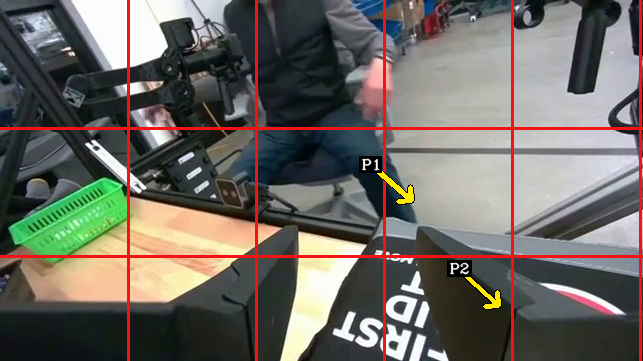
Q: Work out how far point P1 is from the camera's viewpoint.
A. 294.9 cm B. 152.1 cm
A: B
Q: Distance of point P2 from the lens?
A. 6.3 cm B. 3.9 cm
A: A
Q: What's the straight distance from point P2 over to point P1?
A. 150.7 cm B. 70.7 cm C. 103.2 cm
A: A
